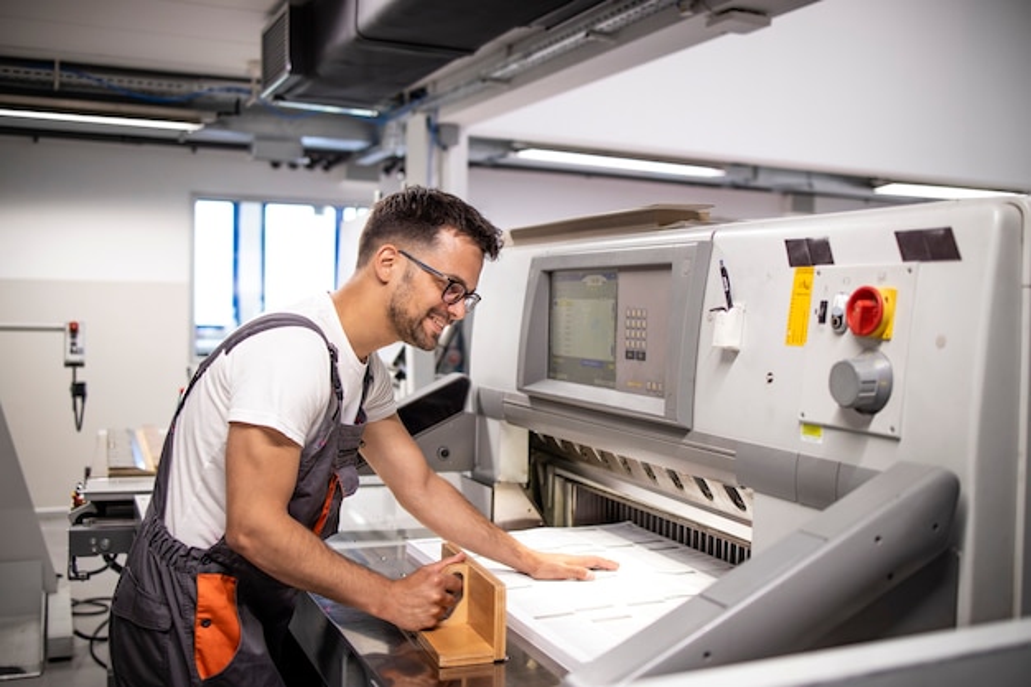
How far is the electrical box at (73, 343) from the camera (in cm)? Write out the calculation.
Edges: (74, 320), (74, 367)
True span ≈ 26.5 cm
Apparent span = 367 − 320 = 47 px
Focal length ≈ 940 px
Depth = focal length × true span / apparent span = 940 × 26.5 / 47 = 530.0 cm
